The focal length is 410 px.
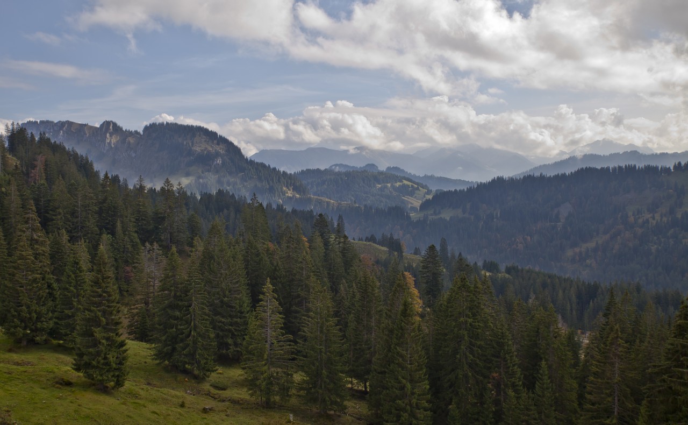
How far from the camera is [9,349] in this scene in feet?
148

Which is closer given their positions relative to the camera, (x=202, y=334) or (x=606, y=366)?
(x=606, y=366)

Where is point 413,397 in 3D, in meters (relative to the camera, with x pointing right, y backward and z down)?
(7.18, -43.03, 19.19)

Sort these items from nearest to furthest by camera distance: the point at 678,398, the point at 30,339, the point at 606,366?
1. the point at 678,398
2. the point at 606,366
3. the point at 30,339

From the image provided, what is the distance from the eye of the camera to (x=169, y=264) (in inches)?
2021

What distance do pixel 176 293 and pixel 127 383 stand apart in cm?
1230

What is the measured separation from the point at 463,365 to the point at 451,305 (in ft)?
24.1

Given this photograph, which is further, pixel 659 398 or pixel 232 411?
pixel 232 411

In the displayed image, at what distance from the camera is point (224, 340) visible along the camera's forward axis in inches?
2379

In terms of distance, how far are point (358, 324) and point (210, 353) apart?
67.5 feet

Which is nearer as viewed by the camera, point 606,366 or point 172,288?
point 606,366

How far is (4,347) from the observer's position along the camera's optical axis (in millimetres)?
45375

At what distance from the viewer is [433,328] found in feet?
188

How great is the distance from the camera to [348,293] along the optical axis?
249 ft

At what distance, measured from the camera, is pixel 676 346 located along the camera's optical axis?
99.2ft

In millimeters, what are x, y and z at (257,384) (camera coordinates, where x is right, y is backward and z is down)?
(-9337, -44812, 18645)

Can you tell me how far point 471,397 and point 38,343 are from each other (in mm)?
50391

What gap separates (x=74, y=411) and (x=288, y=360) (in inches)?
922

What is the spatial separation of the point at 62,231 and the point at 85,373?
143ft

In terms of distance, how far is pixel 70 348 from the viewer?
49094 mm

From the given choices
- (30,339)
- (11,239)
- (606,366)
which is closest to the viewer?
(606,366)

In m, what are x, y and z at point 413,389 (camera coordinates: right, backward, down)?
(7.30, -43.44, 18.52)

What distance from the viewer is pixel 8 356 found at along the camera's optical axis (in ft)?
137
